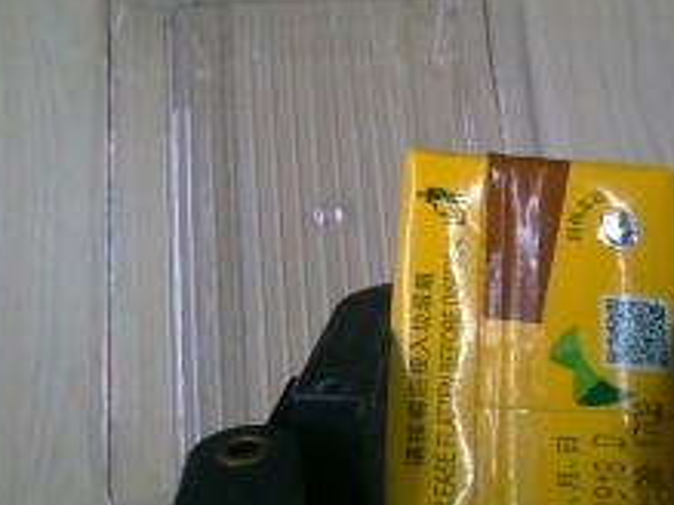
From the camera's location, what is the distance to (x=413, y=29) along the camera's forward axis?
0.369 m

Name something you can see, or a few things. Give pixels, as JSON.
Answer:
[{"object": "yellow drink carton", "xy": [527, 380]}, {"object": "clear plastic tray", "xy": [287, 149]}]

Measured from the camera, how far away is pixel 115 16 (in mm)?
381

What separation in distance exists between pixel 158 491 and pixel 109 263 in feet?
0.359

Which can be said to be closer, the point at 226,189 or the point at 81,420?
the point at 81,420

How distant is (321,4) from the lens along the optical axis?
1.237 feet

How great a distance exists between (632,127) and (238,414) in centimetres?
25.1

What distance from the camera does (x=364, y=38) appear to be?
14.54 inches

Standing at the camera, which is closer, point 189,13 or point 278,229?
point 278,229

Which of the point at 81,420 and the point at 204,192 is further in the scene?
the point at 204,192

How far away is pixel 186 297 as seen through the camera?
0.336m

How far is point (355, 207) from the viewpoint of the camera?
0.343m

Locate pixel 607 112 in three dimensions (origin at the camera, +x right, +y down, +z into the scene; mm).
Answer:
(147, -77, 349)

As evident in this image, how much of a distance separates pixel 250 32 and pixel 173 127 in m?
0.066

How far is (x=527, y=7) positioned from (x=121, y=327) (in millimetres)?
272

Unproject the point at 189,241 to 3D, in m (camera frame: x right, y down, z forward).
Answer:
(-0.069, -0.005, 0.344)

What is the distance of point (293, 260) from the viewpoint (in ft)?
1.107

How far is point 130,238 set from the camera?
0.346 m
